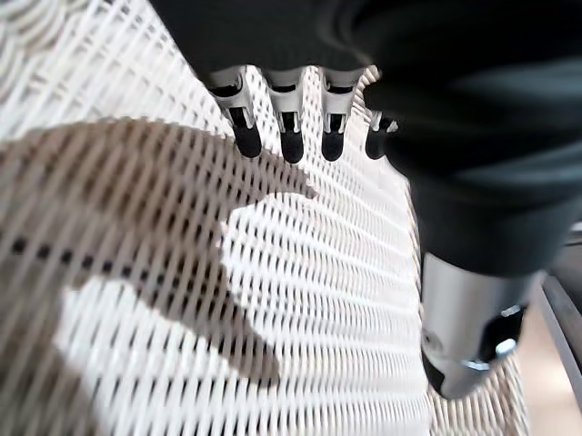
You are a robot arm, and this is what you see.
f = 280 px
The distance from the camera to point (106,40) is 10.6 cm.
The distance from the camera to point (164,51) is 12.3 cm.
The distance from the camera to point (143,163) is 10.4 cm.
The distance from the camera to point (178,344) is 9.6 cm.
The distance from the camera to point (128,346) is 8.6 cm.
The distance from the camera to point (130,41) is 11.3 cm.
